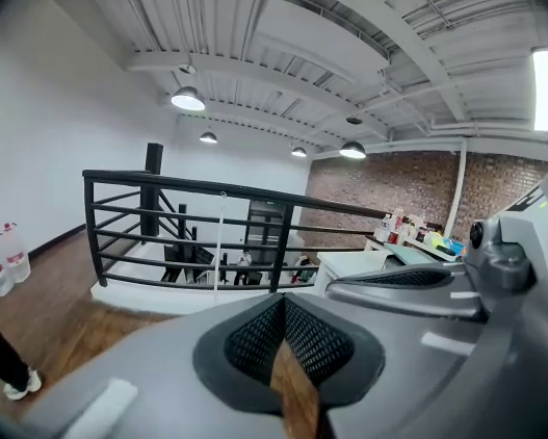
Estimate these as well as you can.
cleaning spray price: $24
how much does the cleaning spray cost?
$24
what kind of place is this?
an indoor upper level with a railing
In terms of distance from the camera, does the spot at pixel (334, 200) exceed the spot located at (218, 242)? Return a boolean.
true
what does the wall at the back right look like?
it has a reddish-brown brick pattern.
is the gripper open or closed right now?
hard to tell from this view
